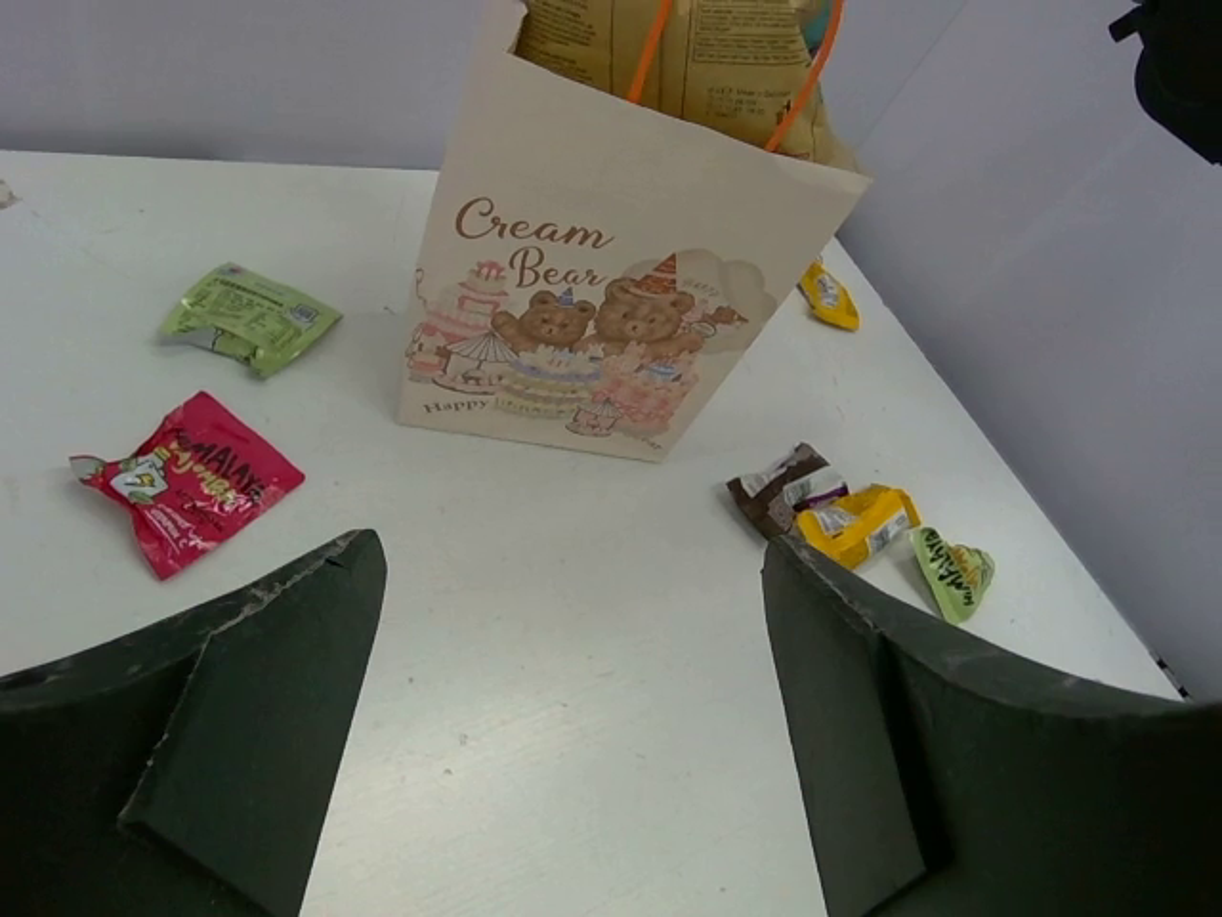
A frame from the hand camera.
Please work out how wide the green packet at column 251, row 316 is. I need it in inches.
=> 3.5 in
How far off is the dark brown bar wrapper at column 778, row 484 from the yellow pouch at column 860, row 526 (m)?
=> 0.078 m
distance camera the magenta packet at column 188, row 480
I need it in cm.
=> 44.4 cm
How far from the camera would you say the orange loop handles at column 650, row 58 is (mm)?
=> 350 mm
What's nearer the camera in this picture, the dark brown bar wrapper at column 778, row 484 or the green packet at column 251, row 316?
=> The green packet
